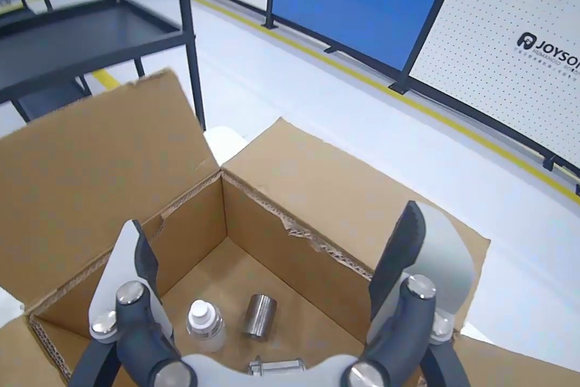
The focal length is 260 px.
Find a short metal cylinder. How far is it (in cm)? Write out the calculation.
Location: (261, 317)
Edge pixels: (245, 313), (273, 320)
Size in pixels = √((273 − 245)² + (320 − 313)²) = 29 px
Real size ≈ 3.7 cm
Distance from the camera = focal length × real size ÷ size in pixels = 260 × 3.7 ÷ 29 = 33.2 cm
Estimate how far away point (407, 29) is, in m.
1.920
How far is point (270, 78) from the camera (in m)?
1.967
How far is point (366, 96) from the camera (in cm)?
198.3
